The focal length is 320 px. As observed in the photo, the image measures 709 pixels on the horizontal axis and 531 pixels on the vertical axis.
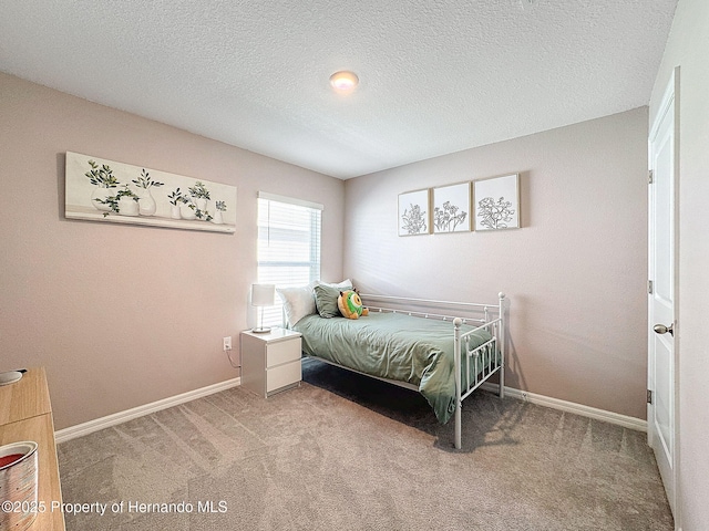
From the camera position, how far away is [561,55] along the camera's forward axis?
5.77ft

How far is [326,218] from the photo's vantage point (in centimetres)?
405

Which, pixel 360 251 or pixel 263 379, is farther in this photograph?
pixel 360 251

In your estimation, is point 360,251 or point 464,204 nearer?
point 464,204

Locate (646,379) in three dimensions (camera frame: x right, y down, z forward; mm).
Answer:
(2073, 814, 2266)

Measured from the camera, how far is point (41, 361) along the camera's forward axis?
6.80 feet

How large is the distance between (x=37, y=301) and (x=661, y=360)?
3.83m

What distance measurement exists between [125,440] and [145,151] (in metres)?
2.12

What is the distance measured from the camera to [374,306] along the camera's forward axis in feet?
12.8

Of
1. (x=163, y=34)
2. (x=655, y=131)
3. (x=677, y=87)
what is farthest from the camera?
(x=655, y=131)

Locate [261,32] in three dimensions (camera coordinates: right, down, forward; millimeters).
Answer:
(-467, -1177, 1610)

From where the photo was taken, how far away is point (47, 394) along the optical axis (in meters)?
1.28

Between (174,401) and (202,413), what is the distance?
33 cm

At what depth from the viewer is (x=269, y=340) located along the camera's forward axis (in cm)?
282

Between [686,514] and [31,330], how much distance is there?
354cm

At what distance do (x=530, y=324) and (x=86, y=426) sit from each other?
349 cm

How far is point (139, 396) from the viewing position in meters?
2.48

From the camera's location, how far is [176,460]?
6.29 feet

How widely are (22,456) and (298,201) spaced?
319 centimetres

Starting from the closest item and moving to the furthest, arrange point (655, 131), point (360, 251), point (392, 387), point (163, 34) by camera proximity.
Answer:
point (163, 34) → point (655, 131) → point (392, 387) → point (360, 251)

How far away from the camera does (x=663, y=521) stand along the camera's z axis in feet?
4.86

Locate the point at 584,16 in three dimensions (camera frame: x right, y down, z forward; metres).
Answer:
(1.07, -1.17, 1.49)

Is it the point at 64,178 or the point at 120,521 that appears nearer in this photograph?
the point at 120,521
